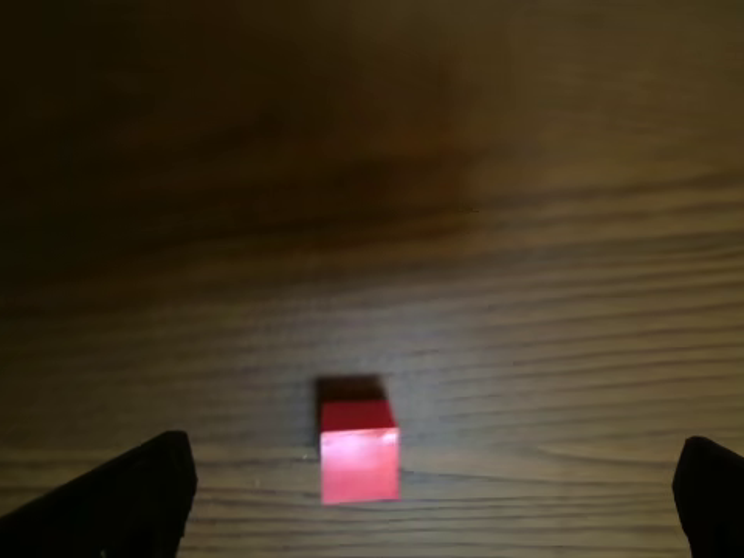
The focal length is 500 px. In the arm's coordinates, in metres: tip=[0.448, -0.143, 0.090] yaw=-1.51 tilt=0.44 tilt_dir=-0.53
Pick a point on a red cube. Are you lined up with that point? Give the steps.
Red cube: pixel (357, 420)
Where the gripper would land: (379, 347)
Error right in the image ≈ -0.009 m
Error up in the image ≈ -0.022 m
Image right, in the arm's axes = (cos(yaw), sin(yaw)) = (cos(-1.51), sin(-1.51)) = (0.061, -0.998)
Image up, in the arm's axes = (-sin(yaw), cos(yaw)) = (0.998, 0.061)
Move = error right * image right + error up * image up = -0.009 * (0.061, -0.998) + (-0.022) * (0.998, 0.061) = (-0.023, 0.008) m
Goal = tip + move = (0.448, -0.143) + (-0.023, 0.008) = (0.425, -0.135) m
Distance to move = sqrt((-0.023)^2 + 0.008^2) = 0.024 m
Lined up (within 0.02 m)? 0.024 >= 0.02, so no
